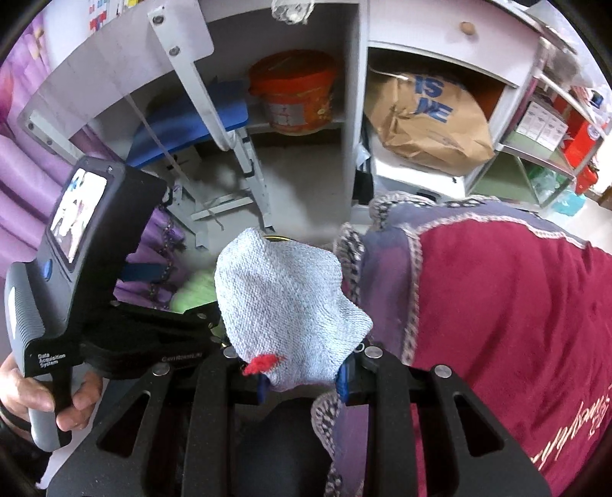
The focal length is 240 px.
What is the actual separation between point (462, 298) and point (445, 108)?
408 millimetres

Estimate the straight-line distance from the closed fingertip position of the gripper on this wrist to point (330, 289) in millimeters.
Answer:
42

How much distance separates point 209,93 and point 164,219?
1.193 ft

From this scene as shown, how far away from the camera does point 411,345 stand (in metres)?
0.133

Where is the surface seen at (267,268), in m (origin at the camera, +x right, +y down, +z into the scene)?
(-0.012, 0.006, 0.085)

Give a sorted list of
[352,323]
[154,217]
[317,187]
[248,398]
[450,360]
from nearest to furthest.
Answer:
[248,398], [352,323], [450,360], [154,217], [317,187]

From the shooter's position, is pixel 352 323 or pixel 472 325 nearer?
pixel 352 323

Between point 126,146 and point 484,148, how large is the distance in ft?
2.795

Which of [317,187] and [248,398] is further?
[317,187]

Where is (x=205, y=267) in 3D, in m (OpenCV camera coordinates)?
(-0.314, 0.054, 0.722)

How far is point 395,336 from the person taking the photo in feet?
0.477

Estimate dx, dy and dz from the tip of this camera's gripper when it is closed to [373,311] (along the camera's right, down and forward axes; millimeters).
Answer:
(53, 9, 39)

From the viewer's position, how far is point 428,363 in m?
0.122

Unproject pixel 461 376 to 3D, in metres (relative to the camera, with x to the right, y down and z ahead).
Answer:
(0.104, 0.082, 0.111)

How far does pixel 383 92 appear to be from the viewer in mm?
328

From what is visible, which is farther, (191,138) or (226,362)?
(191,138)

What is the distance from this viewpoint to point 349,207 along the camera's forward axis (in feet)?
2.142

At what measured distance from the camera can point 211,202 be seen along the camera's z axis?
2.512 ft

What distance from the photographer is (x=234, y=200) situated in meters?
0.674

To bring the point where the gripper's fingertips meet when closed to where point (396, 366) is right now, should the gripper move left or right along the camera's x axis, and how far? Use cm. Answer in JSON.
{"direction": "right", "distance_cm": 3.2}

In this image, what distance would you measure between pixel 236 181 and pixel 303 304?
0.861 meters

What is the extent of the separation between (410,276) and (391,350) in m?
0.056

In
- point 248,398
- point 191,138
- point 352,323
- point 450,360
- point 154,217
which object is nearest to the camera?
point 248,398

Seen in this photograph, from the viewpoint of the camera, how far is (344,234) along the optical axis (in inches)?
8.61

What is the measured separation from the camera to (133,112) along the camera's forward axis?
0.453 m

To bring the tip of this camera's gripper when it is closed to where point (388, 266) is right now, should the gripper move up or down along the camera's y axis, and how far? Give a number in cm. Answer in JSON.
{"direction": "up", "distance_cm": 2.4}

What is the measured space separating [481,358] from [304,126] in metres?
0.594
